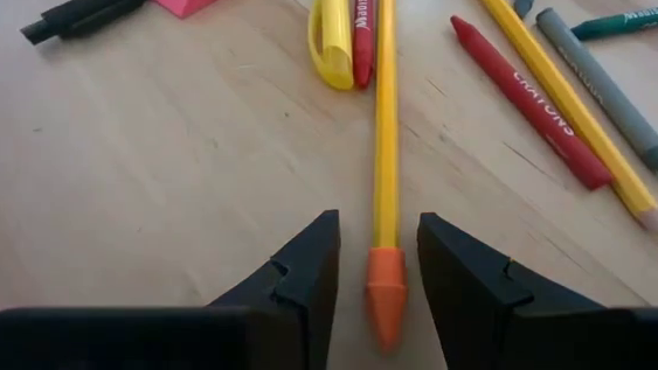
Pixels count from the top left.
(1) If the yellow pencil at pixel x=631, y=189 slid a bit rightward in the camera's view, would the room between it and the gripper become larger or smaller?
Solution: Larger
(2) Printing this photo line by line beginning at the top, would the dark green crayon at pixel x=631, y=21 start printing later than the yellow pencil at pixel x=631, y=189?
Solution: No
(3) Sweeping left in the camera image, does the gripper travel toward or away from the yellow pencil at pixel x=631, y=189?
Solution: Away from
